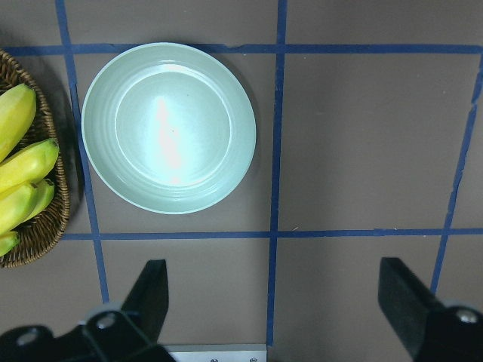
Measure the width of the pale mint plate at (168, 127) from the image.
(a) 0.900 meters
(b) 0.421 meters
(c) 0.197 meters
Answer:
c
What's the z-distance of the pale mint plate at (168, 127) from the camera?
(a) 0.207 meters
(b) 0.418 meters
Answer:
b
